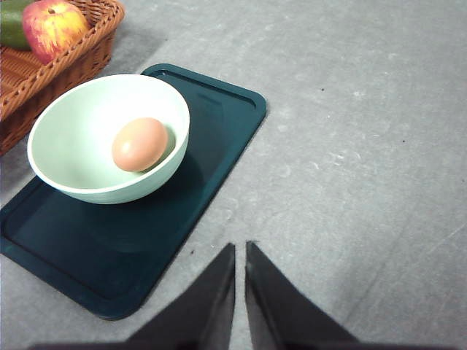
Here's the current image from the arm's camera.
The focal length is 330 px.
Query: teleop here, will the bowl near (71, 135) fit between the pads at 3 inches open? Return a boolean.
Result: false
